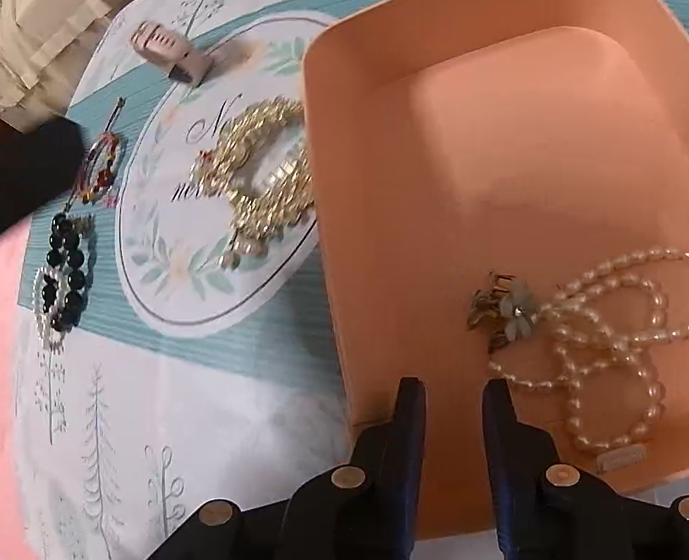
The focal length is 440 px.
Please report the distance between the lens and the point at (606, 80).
13.4 centimetres.

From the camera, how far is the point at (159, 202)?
25.5 centimetres.

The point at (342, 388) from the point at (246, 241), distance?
8.7 centimetres.

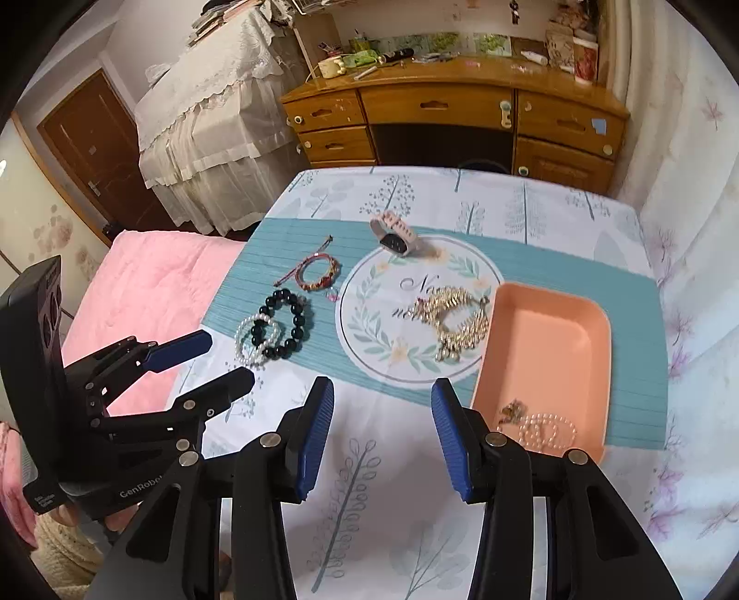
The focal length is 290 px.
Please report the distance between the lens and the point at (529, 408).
23.7 centimetres.

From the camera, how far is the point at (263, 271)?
41.2 centimetres.

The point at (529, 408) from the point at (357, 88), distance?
97.7 centimetres.

